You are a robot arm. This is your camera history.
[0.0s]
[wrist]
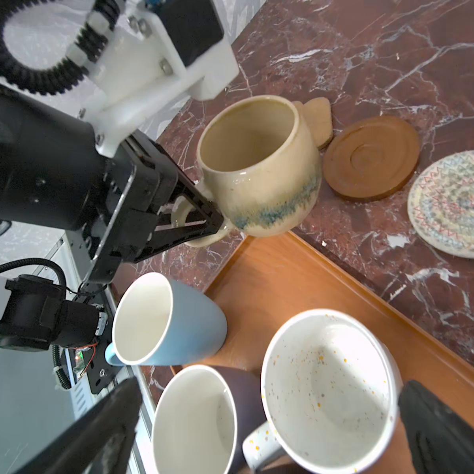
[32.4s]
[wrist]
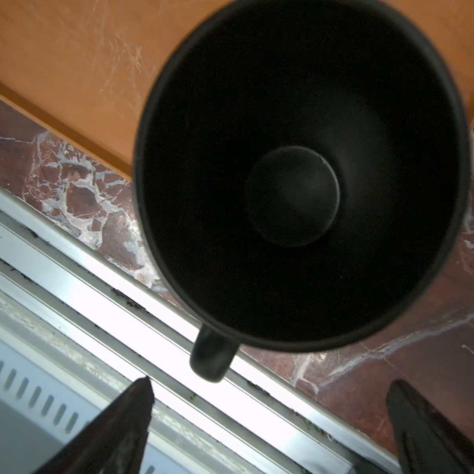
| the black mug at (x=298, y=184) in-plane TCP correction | 2 centimetres to the right, 4 centimetres up |
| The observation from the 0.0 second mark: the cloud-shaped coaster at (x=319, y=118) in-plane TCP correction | 8 centimetres to the right, 6 centimetres up |
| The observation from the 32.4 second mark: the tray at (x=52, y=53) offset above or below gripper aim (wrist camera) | 11 centimetres up |
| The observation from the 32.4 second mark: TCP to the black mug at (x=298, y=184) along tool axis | 9 centimetres |
